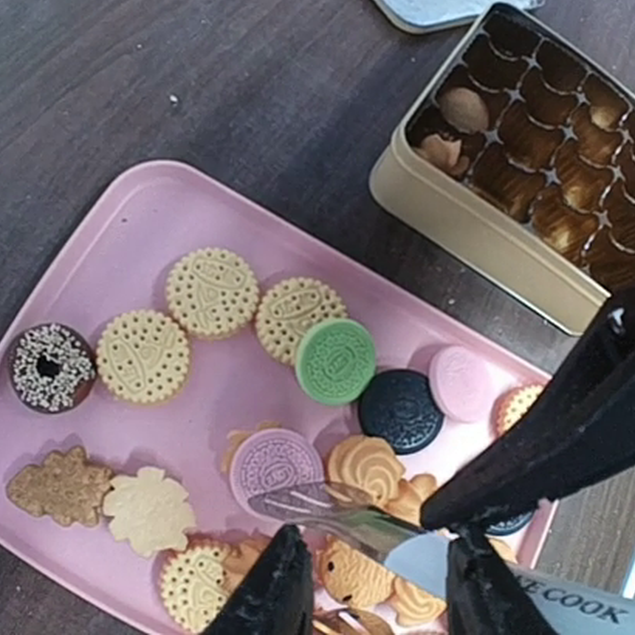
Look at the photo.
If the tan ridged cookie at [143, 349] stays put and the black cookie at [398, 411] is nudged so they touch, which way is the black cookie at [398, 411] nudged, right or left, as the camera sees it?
left
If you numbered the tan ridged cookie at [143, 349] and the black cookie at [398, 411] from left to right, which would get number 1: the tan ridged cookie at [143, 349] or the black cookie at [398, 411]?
the tan ridged cookie
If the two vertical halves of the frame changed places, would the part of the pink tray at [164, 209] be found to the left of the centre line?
no
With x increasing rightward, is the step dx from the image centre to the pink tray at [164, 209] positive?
no
